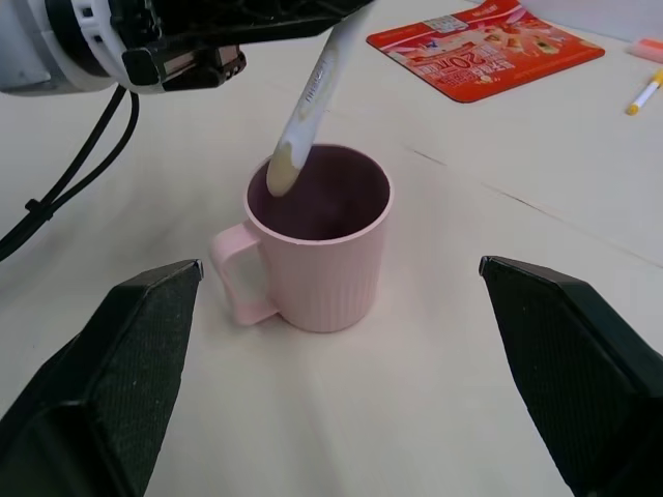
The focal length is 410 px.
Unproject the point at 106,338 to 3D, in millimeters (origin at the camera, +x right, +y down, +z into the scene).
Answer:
(-34, 14, 63)

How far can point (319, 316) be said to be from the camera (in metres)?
0.257

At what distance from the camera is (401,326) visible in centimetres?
27.8

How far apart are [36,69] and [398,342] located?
24.5cm

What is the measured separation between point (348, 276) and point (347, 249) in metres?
0.025

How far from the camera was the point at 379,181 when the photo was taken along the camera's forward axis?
234 mm

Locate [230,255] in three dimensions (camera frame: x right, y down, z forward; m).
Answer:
(-0.048, 0.005, 0.209)

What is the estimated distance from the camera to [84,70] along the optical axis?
0.187 metres

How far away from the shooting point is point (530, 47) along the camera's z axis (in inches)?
22.62

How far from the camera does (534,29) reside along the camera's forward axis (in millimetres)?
617

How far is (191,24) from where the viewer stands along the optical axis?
16.9 centimetres

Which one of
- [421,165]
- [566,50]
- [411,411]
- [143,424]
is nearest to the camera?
[143,424]

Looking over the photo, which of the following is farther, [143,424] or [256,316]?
[256,316]

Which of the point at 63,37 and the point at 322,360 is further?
the point at 322,360

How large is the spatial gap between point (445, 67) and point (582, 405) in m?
0.545

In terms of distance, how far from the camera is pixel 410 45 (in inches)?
22.63

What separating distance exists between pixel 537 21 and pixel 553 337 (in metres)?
0.731

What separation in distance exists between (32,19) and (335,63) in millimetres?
128

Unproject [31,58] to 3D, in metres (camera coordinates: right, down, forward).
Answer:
(-0.129, -0.083, 0.179)

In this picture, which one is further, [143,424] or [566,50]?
[566,50]

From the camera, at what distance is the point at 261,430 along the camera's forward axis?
237 millimetres

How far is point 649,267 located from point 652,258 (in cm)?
1.1

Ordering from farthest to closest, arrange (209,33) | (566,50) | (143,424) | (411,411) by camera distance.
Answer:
(566,50) > (411,411) > (209,33) > (143,424)
